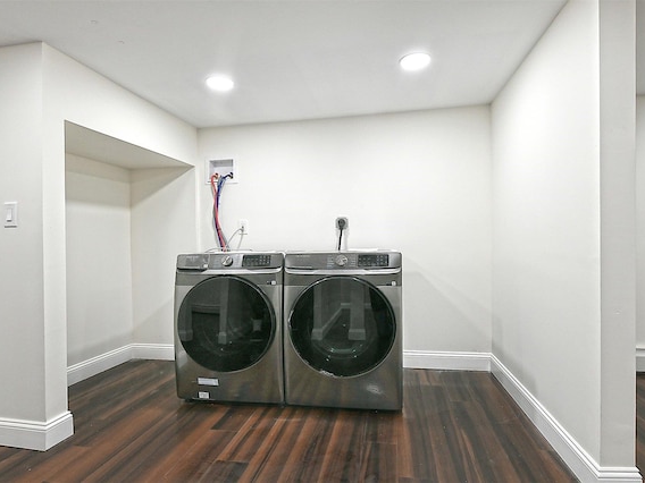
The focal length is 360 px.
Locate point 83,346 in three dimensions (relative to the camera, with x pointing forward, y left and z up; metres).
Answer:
(2.75, 1.80, -0.79)

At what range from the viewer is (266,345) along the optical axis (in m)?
2.19

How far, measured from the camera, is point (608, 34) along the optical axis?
1.33 metres

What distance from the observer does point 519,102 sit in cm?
213

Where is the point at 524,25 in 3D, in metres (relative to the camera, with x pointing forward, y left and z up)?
(1.72, -0.95, 1.02)

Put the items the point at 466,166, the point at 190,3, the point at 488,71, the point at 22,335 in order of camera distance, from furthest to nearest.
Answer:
the point at 466,166 > the point at 488,71 > the point at 22,335 > the point at 190,3

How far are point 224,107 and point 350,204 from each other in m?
1.20

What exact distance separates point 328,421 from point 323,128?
7.06ft

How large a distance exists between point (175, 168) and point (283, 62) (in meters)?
1.58

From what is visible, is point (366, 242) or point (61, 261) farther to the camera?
point (366, 242)

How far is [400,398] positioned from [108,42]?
7.97 ft

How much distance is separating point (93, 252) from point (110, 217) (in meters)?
0.33

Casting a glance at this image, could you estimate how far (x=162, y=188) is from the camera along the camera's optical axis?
3168 millimetres

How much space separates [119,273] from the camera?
3093mm

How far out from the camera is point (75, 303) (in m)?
2.70

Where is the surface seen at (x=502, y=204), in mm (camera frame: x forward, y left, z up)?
(2491, -1229, 252)

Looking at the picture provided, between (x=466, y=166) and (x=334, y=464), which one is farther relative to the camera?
(x=466, y=166)

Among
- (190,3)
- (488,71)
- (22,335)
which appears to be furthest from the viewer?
(488,71)

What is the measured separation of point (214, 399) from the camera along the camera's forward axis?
88.7 inches

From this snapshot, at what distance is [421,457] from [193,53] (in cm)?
230

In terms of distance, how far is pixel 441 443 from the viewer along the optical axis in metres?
1.78

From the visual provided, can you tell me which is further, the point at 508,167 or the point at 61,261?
the point at 508,167

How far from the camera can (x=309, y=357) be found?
2.16 metres
